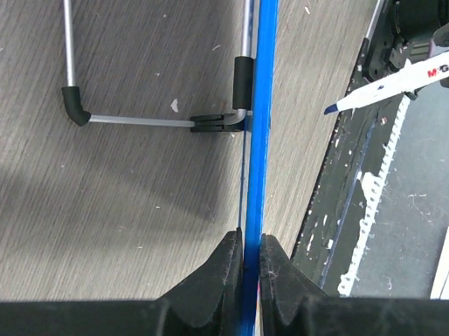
- how far sideways is the marker near x=443, y=65 from the tool tip
Give it in cm.
- For the marker near x=443, y=65: 7.8 cm right.
- How much further along its pointing direction must the tool tip go to reach the level of the marker near x=443, y=65 (cm)?
- The marker near x=443, y=65: 5.3 cm.
